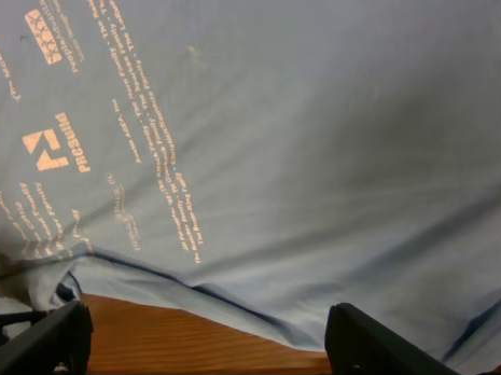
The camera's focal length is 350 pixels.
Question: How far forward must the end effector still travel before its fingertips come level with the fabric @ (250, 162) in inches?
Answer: 7 inches

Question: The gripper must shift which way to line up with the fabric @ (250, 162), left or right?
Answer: right

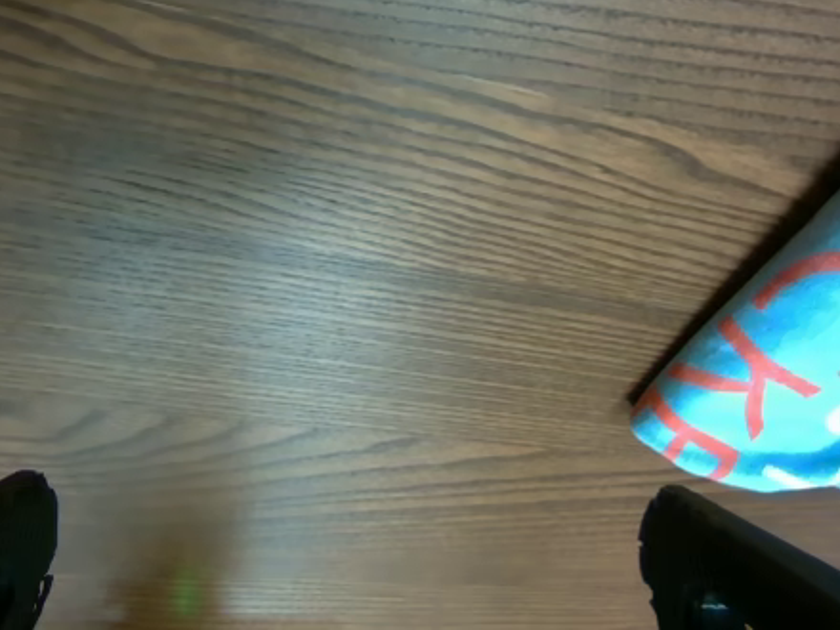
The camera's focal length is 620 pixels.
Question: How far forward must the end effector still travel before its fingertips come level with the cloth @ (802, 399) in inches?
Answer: 6 inches

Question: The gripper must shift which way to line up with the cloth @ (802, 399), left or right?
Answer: right

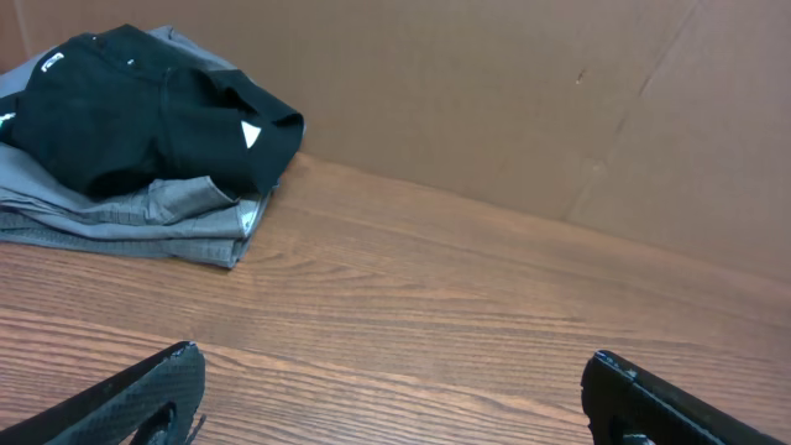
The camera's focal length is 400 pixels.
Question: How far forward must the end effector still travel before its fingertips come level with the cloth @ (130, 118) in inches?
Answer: 10 inches

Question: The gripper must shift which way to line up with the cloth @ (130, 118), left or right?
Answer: left

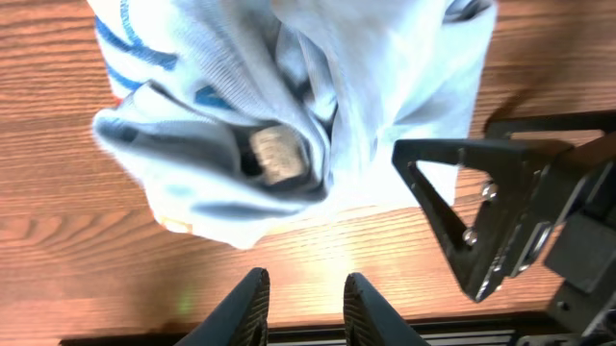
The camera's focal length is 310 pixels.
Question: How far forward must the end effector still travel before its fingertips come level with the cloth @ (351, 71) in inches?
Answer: 4 inches

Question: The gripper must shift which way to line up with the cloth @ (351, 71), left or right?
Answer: right

